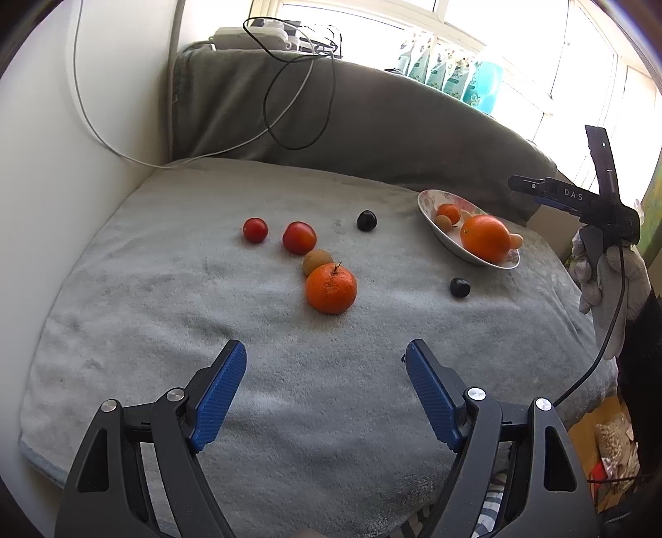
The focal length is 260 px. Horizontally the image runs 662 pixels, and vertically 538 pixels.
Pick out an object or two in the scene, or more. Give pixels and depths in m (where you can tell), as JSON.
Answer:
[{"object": "white wall", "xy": [54, 166]}, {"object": "mandarin", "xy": [331, 289], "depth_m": 0.189}, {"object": "longan", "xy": [317, 261], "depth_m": 0.222}]

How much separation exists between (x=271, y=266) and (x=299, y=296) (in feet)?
0.138

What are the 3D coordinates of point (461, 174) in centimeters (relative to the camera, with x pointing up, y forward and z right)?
(19.9, 42.4, 26.8)

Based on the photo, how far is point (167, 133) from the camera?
323mm

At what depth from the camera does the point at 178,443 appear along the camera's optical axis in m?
0.049

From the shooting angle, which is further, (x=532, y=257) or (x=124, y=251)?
(x=532, y=257)

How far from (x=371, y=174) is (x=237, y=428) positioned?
43.0cm

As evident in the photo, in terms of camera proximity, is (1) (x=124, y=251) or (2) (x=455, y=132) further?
(2) (x=455, y=132)

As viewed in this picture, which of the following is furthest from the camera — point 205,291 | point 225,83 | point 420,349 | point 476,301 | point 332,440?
point 225,83

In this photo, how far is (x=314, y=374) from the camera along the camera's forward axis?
162 mm

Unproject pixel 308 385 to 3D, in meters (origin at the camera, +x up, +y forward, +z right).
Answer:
(-0.073, 0.155, -0.011)

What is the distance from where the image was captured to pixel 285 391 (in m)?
0.150

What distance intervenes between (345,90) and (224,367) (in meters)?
0.400

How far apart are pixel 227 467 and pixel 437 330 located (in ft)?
0.644

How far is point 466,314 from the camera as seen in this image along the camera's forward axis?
229 millimetres

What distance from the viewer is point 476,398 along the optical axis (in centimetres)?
6.6

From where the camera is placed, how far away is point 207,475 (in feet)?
0.325

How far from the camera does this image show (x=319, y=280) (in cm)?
19.4
